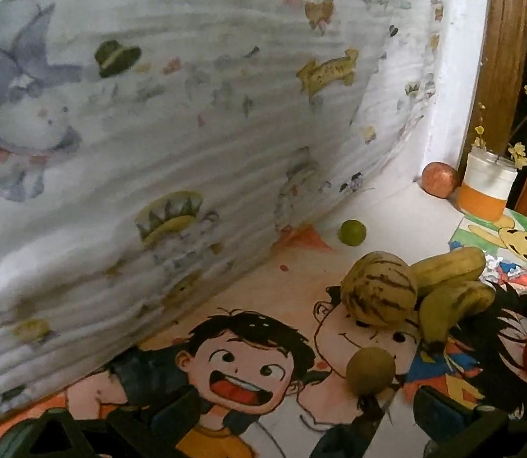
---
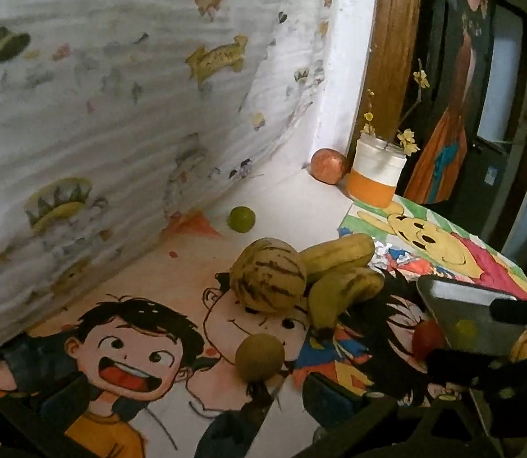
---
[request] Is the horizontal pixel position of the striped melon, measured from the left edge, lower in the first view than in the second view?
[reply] no
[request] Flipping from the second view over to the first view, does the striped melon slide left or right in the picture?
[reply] right
